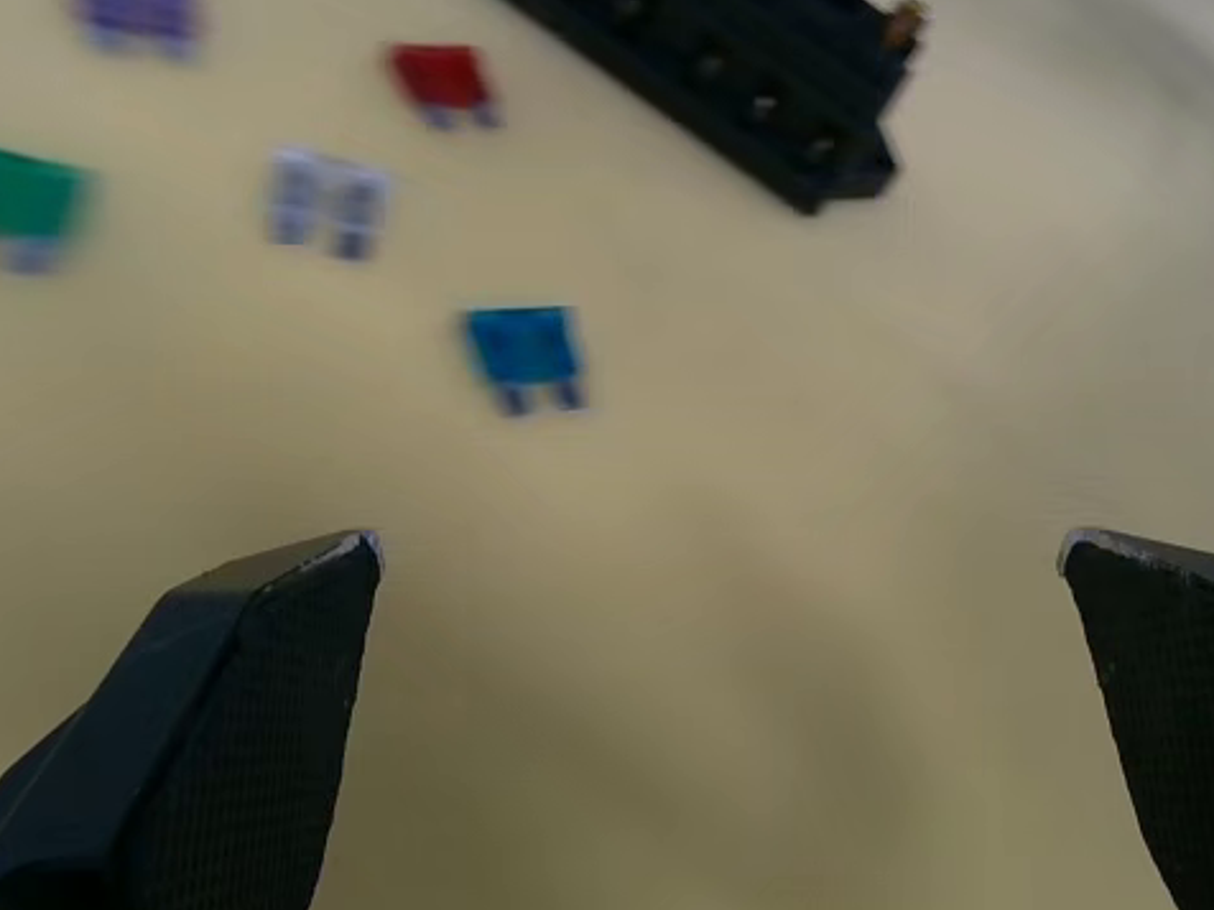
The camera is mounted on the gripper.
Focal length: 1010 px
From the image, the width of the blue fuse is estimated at 1.8 cm.
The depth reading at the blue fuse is 16.8 cm.
